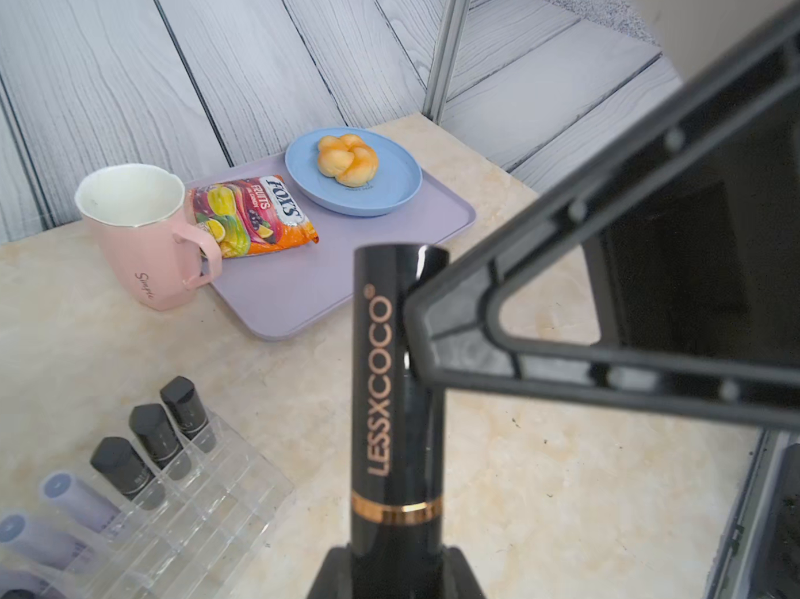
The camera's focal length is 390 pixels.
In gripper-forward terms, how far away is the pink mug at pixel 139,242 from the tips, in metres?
0.256 metres

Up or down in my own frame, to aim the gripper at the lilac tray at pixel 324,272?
Down

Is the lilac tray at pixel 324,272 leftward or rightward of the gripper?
Left

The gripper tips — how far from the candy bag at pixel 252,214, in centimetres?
41.5 centimetres

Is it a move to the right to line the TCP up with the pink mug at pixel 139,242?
Nope

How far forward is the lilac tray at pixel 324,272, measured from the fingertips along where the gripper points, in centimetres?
37.4 centimetres

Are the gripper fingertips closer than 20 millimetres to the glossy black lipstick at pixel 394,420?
Nope

